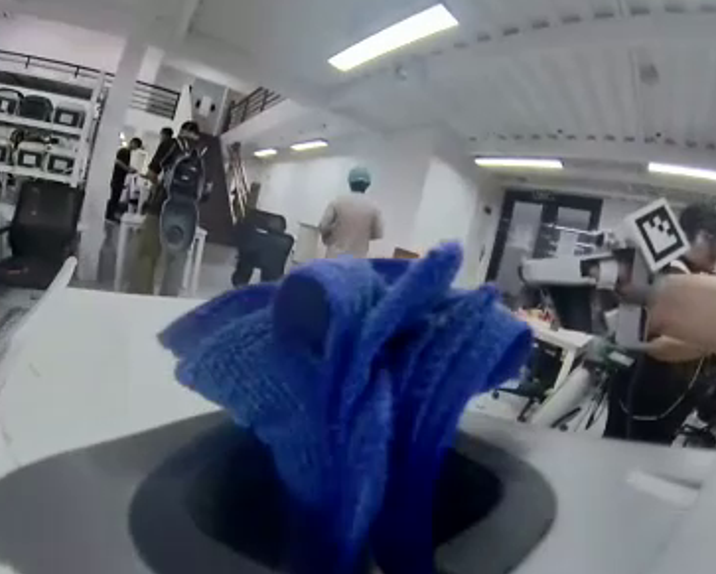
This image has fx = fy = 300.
Point <419, 206> — depth? Report lengths in meters. Answer in JSON.
Answer:
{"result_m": 4.24}
Next, the distance between point <567, 154> and point <144, 237>. Report lengths in meters. Answer in JSON.
Answer:
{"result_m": 4.89}
What depth would a depth sensor at the camera report for point <144, 237>? Report lengths in meters. Answer in JSON.
Answer:
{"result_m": 2.18}
Need to know the nearer one: point <567, 154> or point <551, 369>. Answer in JSON.
Answer:
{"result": "point <551, 369>"}
Depth of point <557, 365> from the viewer? Report lengths in meters. Answer in JSON.
Answer:
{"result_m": 2.41}
Is the camera more than 2m away from point <285, 58>? Answer in JSON.
Answer:
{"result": true}
Distance between point <419, 206> and point <551, 369> please
Report lengths in meters. Answer in JSON.
Answer:
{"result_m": 2.77}
